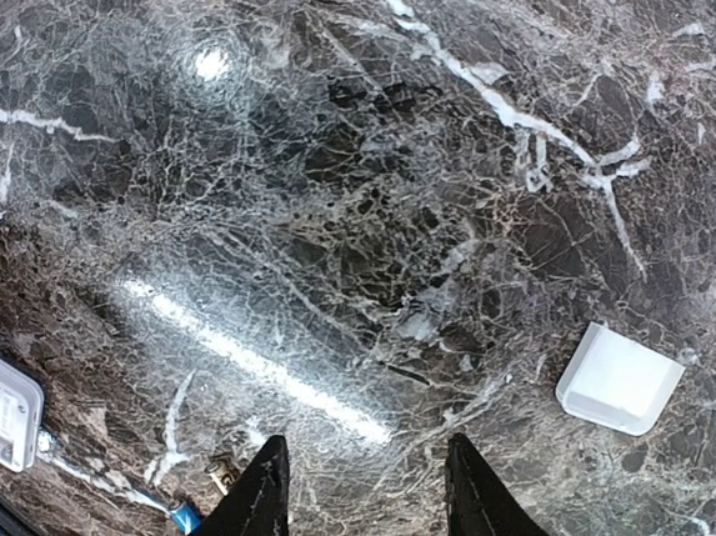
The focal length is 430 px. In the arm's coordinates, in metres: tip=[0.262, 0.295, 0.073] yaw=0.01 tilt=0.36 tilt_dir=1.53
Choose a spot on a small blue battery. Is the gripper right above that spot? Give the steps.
Small blue battery: at (184, 516)
Going straight down, the gripper lands at: (365, 363)
Error right in the picture ≈ -0.085 m
Error up in the picture ≈ -0.082 m
Picture right, in the arm's axes = (cos(yaw), sin(yaw)) = (cos(0.01), sin(0.01)) = (1.000, 0.010)
Picture up, in the arm's axes = (-sin(yaw), cos(yaw)) = (-0.010, 1.000)
Move = error right * picture right + error up * picture up = -0.085 * (1.000, 0.010) + (-0.082) * (-0.010, 1.000) = (-0.084, -0.083) m
New position = tip + move = (0.262, 0.295) + (-0.084, -0.083) = (0.178, 0.212) m
Length of the move = sqrt((-0.084)^2 + (-0.083)^2) = 0.118 m
Lined up (within 0.02 m)? 0.118 >= 0.02, so no
